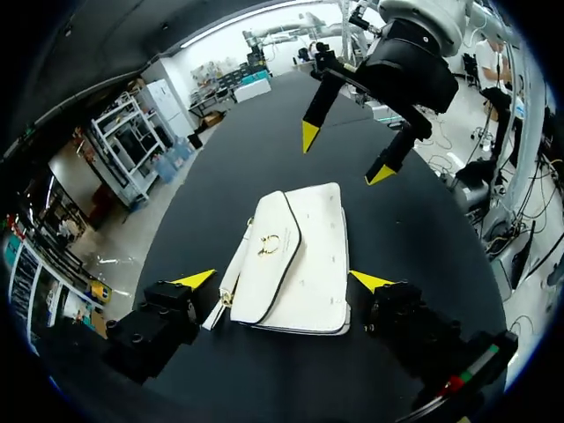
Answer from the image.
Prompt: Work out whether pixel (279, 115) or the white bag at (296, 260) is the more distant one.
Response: Pixel (279, 115)

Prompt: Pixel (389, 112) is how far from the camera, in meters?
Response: 1.586 meters

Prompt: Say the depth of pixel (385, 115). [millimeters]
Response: 1628 millimeters

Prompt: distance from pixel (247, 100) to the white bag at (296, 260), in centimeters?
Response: 151.1 centimeters

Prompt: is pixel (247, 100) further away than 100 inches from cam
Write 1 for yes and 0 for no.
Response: 0

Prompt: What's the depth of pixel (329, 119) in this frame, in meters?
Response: 0.565 meters

